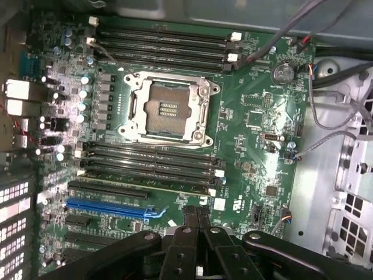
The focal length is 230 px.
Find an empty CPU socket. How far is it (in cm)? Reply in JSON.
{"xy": [169, 111], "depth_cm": 24.5}
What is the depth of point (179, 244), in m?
0.093
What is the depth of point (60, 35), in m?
0.248
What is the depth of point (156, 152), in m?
0.249
